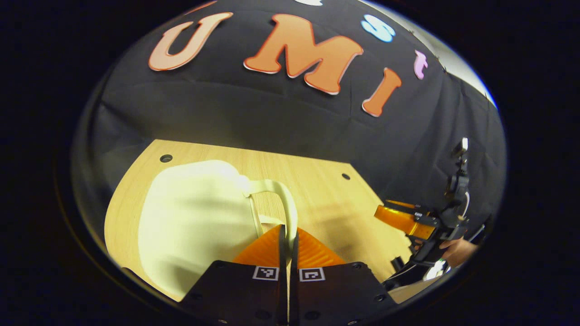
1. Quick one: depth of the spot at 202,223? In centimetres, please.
13.8 centimeters
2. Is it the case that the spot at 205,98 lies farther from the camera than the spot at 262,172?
Nope
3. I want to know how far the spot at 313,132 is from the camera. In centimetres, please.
63.3 centimeters
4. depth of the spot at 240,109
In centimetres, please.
50.8 centimeters
